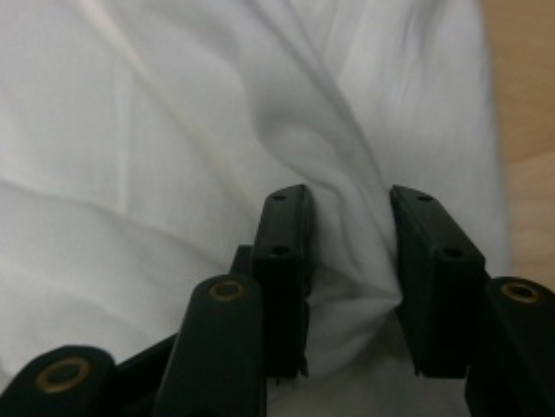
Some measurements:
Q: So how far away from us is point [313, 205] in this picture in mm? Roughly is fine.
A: 112 millimetres
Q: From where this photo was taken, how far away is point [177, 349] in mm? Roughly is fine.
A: 57 millimetres
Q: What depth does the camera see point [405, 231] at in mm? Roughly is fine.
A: 91 millimetres
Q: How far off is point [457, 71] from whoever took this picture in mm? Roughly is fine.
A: 138 millimetres
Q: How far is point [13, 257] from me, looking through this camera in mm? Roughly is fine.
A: 122 millimetres
